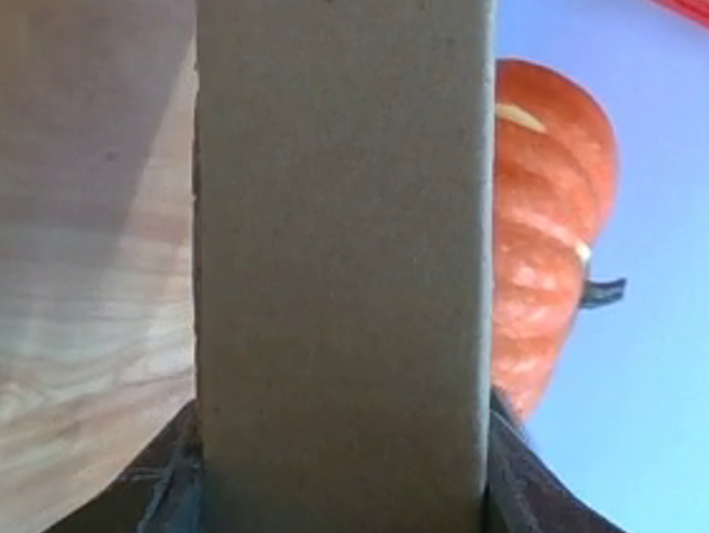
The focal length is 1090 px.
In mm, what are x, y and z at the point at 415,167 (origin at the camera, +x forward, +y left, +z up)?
(111, -6, 10)

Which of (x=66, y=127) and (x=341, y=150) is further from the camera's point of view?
(x=66, y=127)

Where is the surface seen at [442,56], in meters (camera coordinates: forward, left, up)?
(0.109, -0.009, 0.021)

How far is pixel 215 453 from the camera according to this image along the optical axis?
0.373ft

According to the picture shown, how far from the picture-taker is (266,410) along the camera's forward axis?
0.114 m

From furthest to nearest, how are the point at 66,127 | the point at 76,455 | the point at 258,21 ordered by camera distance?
the point at 76,455 → the point at 66,127 → the point at 258,21

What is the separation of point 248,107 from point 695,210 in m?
0.768

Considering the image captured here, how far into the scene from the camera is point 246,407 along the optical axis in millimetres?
114

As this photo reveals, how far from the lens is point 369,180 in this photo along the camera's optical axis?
0.111m

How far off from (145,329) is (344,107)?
27.1cm

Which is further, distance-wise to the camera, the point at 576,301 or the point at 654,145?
the point at 654,145

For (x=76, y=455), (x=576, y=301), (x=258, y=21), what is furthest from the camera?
(x=576, y=301)

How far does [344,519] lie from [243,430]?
14mm

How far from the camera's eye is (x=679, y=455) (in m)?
0.835

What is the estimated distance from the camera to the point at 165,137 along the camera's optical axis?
322 millimetres

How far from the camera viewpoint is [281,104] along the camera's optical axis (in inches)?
4.32

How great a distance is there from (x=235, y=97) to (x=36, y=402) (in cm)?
21.8

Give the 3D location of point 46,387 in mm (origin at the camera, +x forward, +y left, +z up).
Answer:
(307, 87, -34)

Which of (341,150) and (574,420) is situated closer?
(341,150)

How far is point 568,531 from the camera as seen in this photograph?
95 mm

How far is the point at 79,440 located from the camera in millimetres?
350

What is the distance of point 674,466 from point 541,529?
0.787 m

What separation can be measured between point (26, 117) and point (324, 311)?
151 millimetres
